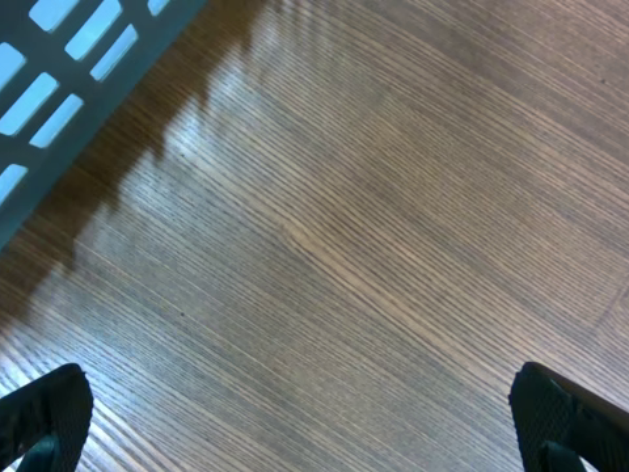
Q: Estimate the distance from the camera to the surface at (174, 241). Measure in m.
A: 0.220 meters
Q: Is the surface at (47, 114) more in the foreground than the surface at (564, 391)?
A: No
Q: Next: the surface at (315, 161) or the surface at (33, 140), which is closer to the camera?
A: The surface at (33, 140)
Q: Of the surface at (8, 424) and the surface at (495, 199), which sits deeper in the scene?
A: The surface at (495, 199)
